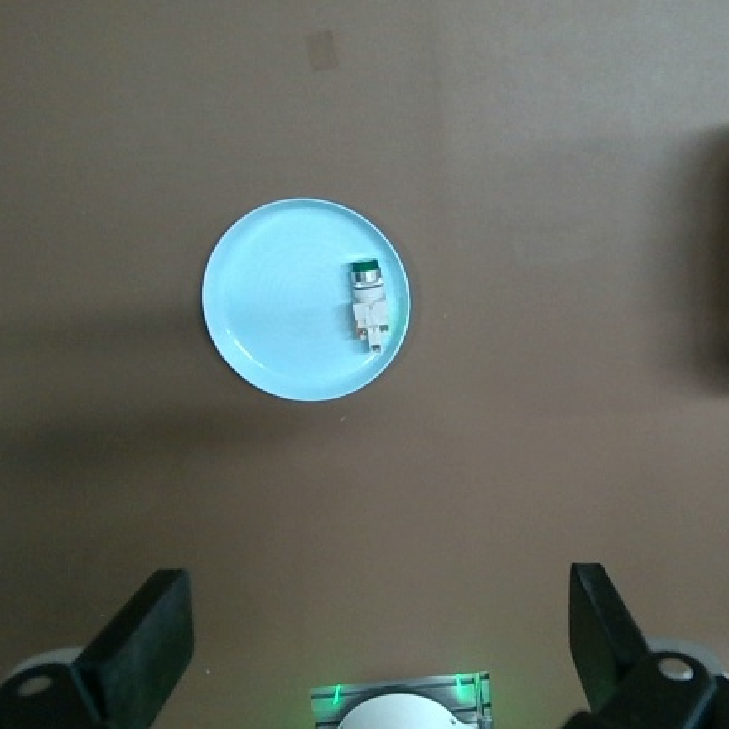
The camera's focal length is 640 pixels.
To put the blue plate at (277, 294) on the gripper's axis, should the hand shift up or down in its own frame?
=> Up.
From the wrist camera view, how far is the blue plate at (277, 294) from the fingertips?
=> Roughly 44.9 cm.
